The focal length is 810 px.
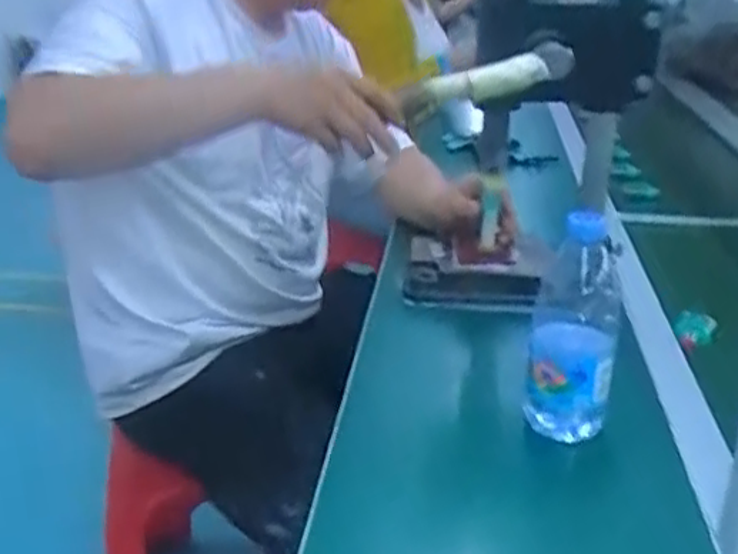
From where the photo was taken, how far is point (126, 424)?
1107mm

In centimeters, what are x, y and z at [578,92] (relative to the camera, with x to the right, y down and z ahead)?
(23.8, -21.0, 93.5)

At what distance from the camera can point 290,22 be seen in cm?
119.2

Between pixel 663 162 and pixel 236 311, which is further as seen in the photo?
pixel 663 162

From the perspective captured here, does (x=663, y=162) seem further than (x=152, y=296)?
Yes

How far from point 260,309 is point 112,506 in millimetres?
468

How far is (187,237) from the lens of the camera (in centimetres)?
95.1

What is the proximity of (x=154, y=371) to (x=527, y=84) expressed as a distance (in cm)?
58.0

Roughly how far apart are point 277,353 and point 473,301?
37.2cm

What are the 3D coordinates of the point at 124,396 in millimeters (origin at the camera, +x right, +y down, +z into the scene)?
(-325, 159, 1070)

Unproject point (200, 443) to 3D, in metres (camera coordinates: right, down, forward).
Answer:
(-0.235, 0.232, 1.127)

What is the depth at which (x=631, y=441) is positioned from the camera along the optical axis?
2.565 feet

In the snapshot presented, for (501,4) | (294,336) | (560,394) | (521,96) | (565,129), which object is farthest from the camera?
(565,129)

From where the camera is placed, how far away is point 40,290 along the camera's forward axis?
2.631 meters

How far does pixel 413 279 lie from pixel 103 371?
424 millimetres

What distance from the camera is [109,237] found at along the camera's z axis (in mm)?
936

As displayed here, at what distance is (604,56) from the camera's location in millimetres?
937

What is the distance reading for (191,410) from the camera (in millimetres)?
1089

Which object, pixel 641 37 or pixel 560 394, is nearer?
pixel 560 394

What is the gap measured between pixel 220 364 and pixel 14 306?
170.3 centimetres

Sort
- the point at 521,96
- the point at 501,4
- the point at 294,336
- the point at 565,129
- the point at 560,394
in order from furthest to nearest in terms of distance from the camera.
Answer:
the point at 565,129 > the point at 294,336 > the point at 501,4 > the point at 521,96 > the point at 560,394

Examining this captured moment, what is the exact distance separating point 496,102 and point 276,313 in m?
0.415

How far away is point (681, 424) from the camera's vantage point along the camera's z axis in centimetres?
79.9
